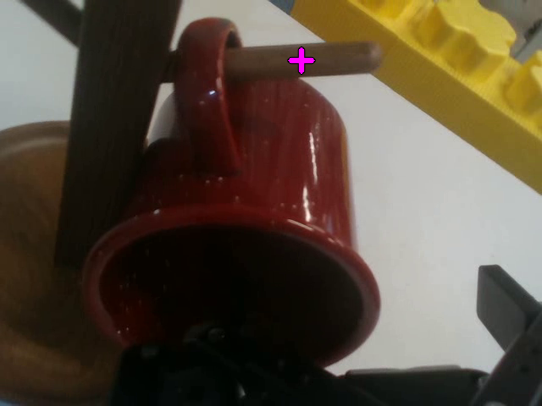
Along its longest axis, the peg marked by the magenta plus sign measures five centimetres.
